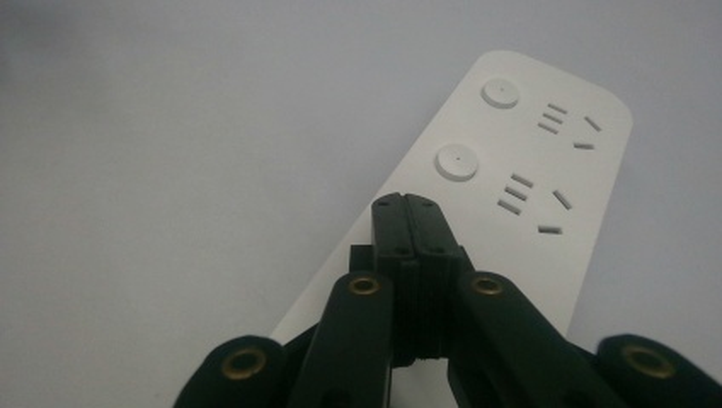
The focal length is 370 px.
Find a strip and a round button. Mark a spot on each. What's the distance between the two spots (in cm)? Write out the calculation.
Strip: pixel (528, 184), depth ~ 12.8 cm
Round button: pixel (457, 160), depth ~ 12.7 cm
Offset across the image ~ 2.6 cm
Depth offset = 12.8 - 12.7 = 0.1 cm
Total distance = sqrt(offset across the image**2 + depth offset**2) = sqrt(2.6**2 + 0.1**2) = 2.6 cm
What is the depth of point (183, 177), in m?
0.157
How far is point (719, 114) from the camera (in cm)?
20.1
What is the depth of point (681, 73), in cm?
21.7
